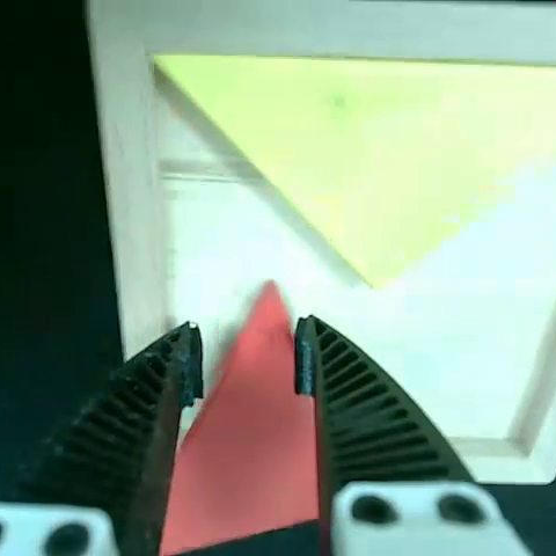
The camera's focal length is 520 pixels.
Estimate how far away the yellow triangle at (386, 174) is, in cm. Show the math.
Actual size ~ 5.4 cm
Edge pixels: (382, 283), (391, 62)
Apparent size = sqrt((391 - 382)**2 + (283 - 62)**2) = 221 px
Depth = focal length * actual size / apparent size = 520 * 5.4 / 221 = 12.7 cm
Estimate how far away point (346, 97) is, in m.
0.118
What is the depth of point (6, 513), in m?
0.074
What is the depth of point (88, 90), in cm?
11.8
